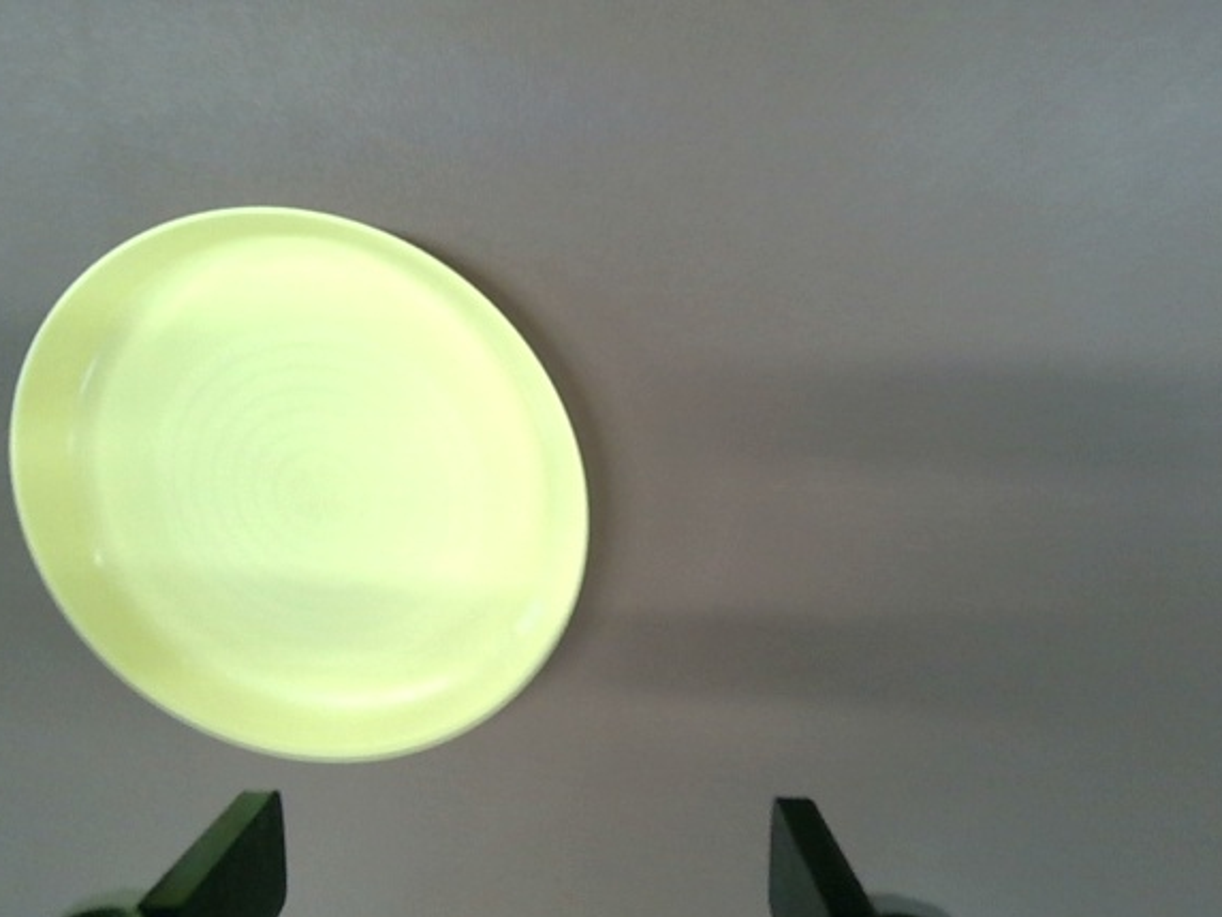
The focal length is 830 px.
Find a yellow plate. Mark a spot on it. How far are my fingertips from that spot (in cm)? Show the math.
Where the fingertips would meet: at (536, 817), depth ≈ 16.4 cm
Yellow plate: at (298, 479), depth ≈ 27.5 cm
Ahead = object depth - fingertip depth = 27.5 - 16.4 = 11.1 cm
Right of the fingertips ≈ -8.7 cm
Down from the fingertips ≈ -7.2 cm
Distance = sqrt(ahead^2 + right^2 + down^2) = sqrt(11.1^2 + (-8.7)^2 + (-7.2)^2) = 15.8 cm
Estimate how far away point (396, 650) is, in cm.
29.6
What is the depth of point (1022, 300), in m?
0.248
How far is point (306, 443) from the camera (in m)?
0.271
